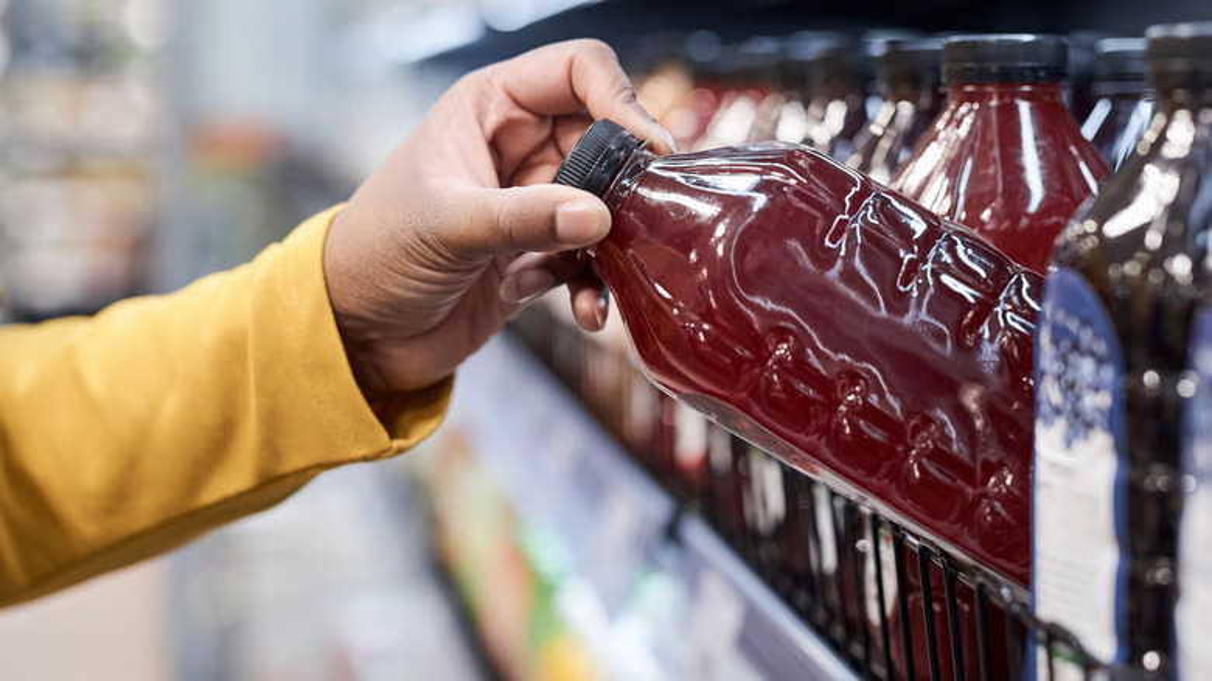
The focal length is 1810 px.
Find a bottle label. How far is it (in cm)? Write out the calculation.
Location: (1079, 467)
Edge pixels: (1072, 271), (1091, 653)
Size in the image = √((1091 - 1072)² + (653 - 271)²) = 382 px
Real size ≈ 11.1 cm
Depth = focal length × real size / size in the image = 1810 × 11.1 / 382 = 52.6 cm
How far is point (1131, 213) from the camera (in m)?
0.520
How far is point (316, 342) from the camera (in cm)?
94.0
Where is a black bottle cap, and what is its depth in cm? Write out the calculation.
Location: (1004, 58)
Edge pixels: (942, 59), (1068, 58)
Size in the image = √((1068 - 942)² + (59 - 58)²) = 126 px
Real size ≈ 4.6 cm
Depth = focal length × real size / size in the image = 1810 × 4.6 / 126 = 66.1 cm
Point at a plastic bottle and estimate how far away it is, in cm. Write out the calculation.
Location: (827, 327)
Edge pixels: (580, 140), (1027, 476)
Size in the image = √((1027 - 580)² + (476 - 140)²) = 559 px
Real size ≈ 19.8 cm
Depth = focal length × real size / size in the image = 1810 × 19.8 / 559 = 64.1 cm
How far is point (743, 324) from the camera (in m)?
0.645
